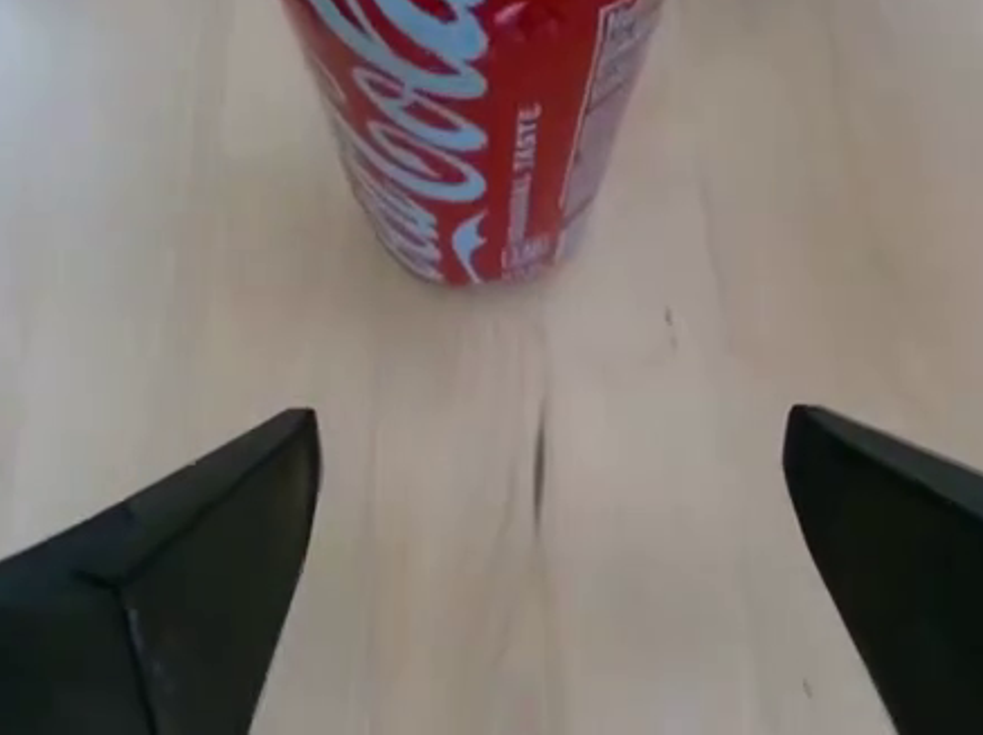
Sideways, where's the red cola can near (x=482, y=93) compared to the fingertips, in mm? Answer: 10 millimeters to the left.
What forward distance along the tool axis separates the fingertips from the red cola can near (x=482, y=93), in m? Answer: Approximately 0.021 meters.
